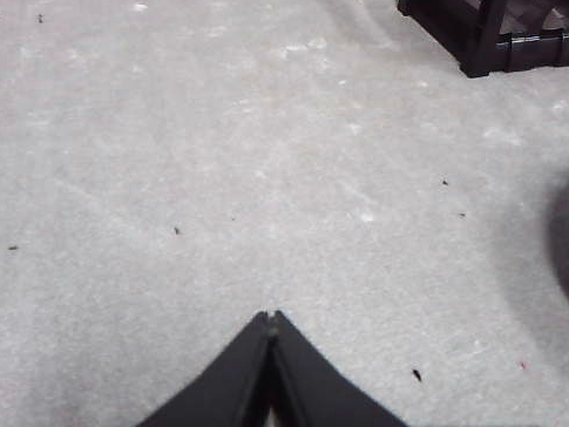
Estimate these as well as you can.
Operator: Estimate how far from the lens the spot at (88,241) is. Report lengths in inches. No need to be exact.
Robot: ~10 inches
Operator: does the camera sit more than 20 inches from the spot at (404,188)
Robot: no
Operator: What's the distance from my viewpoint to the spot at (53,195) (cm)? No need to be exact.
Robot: ~26 centimetres
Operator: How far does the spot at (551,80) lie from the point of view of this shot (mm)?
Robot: ~385 millimetres
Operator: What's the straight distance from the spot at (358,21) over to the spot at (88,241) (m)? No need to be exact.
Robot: ~0.30 metres
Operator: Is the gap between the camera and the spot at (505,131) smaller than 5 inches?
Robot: no
